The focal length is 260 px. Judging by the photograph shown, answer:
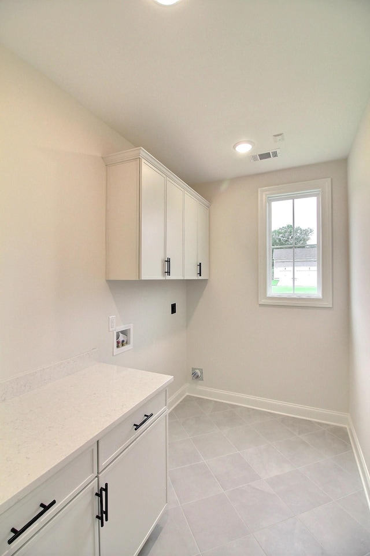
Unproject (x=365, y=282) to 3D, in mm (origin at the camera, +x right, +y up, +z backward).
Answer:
(1284, -31, -1821)

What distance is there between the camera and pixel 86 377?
1588 millimetres

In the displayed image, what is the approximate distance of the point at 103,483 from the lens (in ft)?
3.44

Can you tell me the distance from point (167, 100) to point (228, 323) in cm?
232

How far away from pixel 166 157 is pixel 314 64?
4.76 ft

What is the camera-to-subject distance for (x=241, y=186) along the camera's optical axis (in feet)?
9.96

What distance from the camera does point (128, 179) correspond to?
74.4 inches

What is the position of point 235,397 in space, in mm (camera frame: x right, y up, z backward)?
(595, -1422, -3053)

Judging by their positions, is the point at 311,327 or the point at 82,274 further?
the point at 311,327

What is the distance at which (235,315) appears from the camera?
121 inches

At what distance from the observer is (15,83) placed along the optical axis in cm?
137

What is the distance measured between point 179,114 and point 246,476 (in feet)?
8.94

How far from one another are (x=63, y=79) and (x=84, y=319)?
1505 mm

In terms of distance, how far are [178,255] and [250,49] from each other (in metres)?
1.52

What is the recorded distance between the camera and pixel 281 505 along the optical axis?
5.48 feet

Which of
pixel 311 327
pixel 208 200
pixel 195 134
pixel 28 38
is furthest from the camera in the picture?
pixel 208 200

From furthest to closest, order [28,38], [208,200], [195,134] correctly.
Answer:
1. [208,200]
2. [195,134]
3. [28,38]

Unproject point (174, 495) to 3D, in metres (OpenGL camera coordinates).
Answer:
(-0.07, -1.48, -1.75)

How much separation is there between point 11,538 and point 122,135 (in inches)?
94.9

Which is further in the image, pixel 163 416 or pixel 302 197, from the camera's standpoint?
pixel 302 197

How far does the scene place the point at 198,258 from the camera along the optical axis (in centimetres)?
286

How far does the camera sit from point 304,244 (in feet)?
9.20

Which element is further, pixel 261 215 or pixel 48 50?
pixel 261 215
